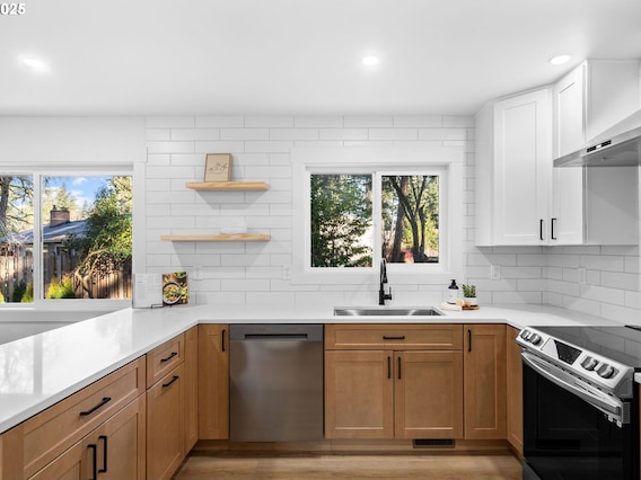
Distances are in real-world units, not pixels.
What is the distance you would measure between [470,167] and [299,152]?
1330 millimetres

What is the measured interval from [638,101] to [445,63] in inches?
42.7

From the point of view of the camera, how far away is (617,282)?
2.52 m

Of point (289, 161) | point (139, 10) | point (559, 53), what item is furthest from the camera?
point (289, 161)

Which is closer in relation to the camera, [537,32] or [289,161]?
[537,32]

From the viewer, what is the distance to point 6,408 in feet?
3.97

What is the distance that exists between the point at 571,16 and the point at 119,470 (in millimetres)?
2740

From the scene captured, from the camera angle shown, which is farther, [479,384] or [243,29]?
[479,384]

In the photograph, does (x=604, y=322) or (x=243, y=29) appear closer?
(x=243, y=29)

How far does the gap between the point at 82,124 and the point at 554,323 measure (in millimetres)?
3596

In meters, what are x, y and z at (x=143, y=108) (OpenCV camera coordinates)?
(-1.30, -0.97, 3.26)

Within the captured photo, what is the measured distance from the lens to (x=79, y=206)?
11.7 feet

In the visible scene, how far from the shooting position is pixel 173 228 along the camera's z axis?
3.43m

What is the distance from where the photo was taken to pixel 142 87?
9.31 feet

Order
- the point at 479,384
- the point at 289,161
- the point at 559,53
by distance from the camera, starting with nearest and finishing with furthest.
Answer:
the point at 559,53 < the point at 479,384 < the point at 289,161

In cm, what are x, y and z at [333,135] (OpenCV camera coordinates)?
(10, -81, 339)

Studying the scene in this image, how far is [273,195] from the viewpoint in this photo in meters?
3.40

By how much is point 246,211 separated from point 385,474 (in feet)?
6.74

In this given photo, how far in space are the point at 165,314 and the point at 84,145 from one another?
5.13 ft

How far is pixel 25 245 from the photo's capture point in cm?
358

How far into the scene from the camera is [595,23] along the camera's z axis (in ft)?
6.49

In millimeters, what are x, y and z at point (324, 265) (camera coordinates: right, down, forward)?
(34, 205, 3522)

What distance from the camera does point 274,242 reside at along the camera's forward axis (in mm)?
3403
